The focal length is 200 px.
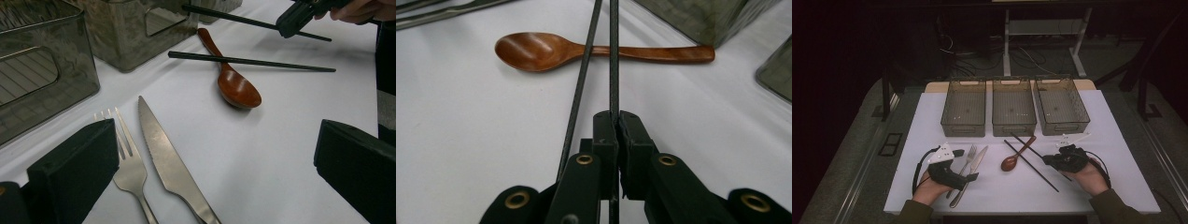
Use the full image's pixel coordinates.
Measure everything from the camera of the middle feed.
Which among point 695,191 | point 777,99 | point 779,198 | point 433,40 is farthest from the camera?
point 433,40

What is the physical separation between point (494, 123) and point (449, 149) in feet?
0.127

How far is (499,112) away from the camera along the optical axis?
0.547 ft

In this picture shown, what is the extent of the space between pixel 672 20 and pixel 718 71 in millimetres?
60

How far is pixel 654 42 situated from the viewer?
7.09 inches

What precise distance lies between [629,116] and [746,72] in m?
0.125

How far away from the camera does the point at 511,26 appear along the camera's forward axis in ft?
0.699

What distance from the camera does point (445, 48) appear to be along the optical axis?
0.686 ft

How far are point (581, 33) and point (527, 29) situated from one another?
5.9cm

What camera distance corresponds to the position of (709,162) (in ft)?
0.427

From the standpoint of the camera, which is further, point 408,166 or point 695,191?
point 408,166

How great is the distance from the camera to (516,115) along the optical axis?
0.164 meters

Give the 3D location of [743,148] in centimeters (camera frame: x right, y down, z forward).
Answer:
(9.8, 2.4, 13.1)

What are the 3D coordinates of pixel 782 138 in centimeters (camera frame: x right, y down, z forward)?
(12.2, 1.7, 13.1)

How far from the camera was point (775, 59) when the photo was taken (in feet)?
0.443

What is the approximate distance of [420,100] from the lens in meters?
0.182

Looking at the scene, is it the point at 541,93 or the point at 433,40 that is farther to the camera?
the point at 433,40

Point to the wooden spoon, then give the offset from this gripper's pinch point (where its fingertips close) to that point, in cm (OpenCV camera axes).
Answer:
[550,49], offset (-4.6, -6.0, 6.1)
